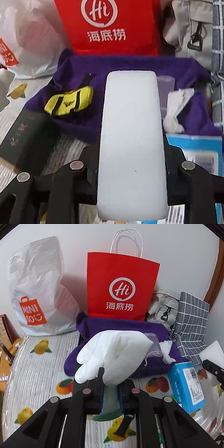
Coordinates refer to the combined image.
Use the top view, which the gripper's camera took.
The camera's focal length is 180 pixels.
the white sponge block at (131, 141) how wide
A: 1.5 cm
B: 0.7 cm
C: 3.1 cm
C
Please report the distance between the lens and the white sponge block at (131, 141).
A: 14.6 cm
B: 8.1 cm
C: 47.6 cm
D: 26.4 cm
B
